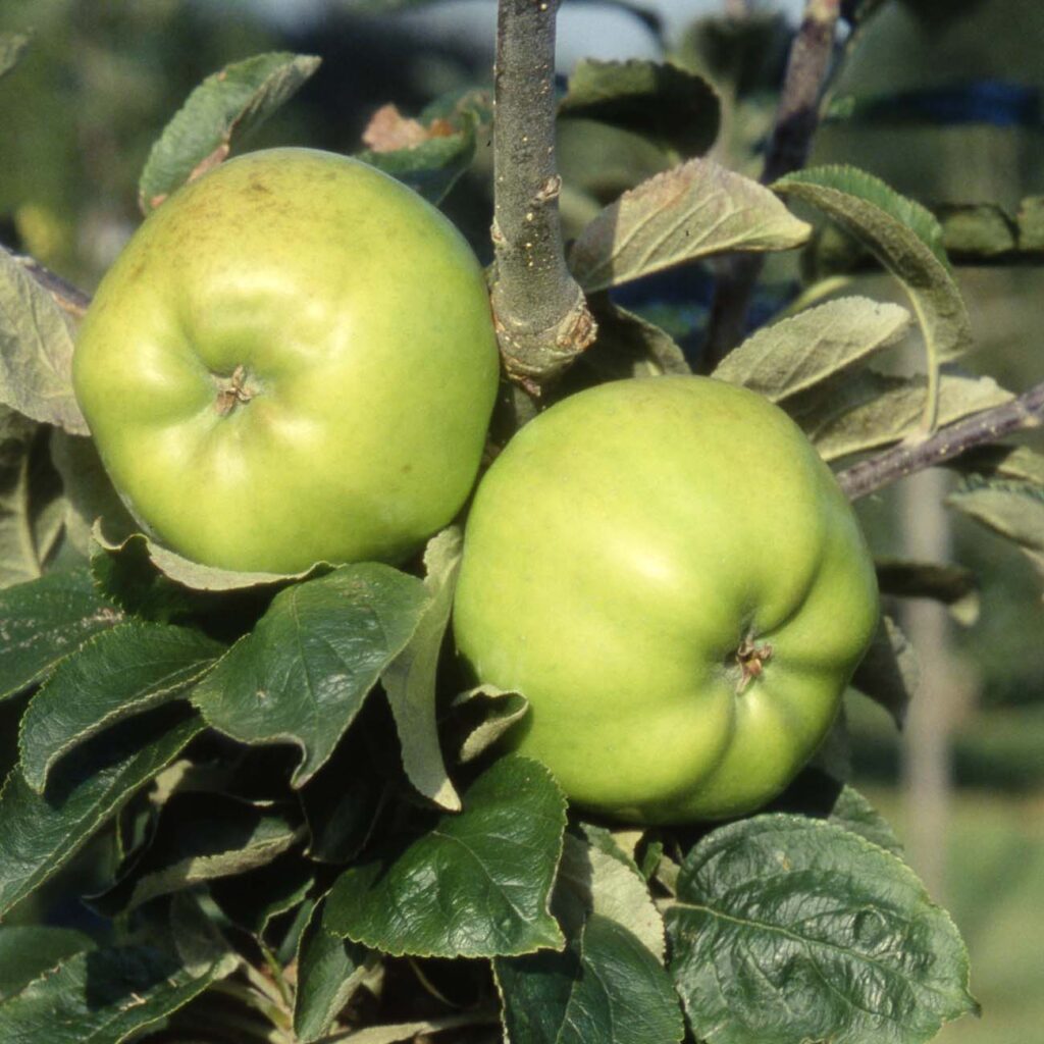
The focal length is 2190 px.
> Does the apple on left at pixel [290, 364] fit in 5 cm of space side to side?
No.
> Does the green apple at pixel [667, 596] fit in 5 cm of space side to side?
No.
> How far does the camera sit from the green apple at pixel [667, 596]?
~40.6 cm.
